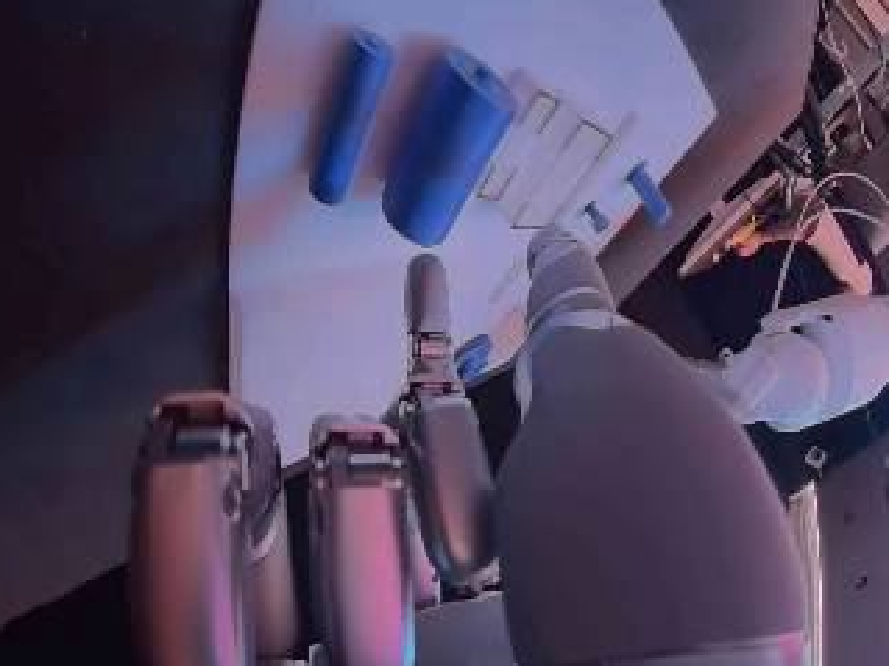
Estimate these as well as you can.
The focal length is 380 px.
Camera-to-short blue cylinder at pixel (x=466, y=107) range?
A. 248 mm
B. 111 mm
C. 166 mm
B.

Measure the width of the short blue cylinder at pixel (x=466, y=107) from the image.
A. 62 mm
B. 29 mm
B.

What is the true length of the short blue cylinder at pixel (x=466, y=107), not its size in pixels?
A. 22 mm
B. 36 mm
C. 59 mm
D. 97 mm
C.

